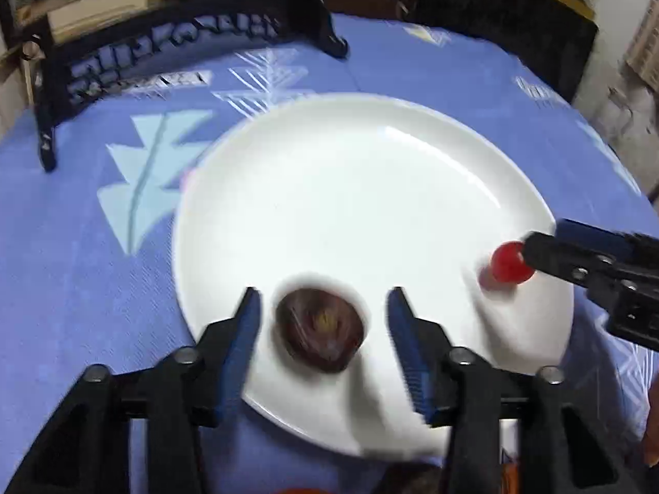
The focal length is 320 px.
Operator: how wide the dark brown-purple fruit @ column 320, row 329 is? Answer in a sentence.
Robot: It measures about 1.7 in.
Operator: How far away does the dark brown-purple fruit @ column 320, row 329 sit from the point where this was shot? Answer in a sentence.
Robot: It's about 5.4 in away.
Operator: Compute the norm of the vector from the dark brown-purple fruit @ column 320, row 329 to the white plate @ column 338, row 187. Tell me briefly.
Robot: Around 4.6 in.
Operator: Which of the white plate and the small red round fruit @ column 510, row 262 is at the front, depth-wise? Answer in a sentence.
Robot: The small red round fruit is closest.
